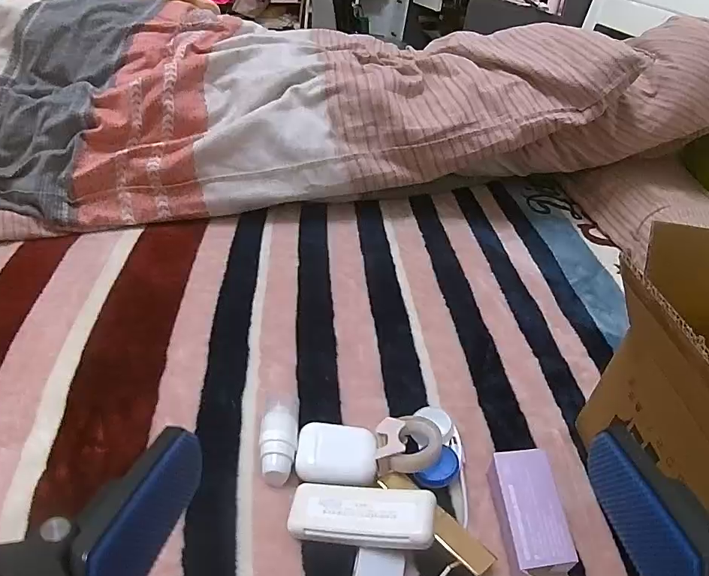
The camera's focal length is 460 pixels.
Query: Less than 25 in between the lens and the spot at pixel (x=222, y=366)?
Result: yes
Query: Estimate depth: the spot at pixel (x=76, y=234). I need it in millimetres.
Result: Depth: 453 mm.
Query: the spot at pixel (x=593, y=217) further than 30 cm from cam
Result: yes
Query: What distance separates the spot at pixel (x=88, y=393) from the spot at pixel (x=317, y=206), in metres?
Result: roughly 0.349 m
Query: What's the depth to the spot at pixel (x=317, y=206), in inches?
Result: 21.9 in or so.
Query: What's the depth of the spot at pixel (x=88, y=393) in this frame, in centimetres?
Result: Depth: 29.4 cm.
